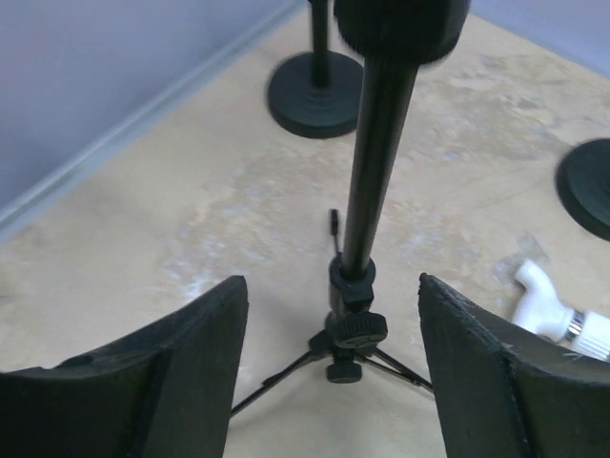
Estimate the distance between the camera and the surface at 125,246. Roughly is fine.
About 351 millimetres
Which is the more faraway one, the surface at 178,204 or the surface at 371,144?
The surface at 178,204
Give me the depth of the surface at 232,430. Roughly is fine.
About 282 millimetres
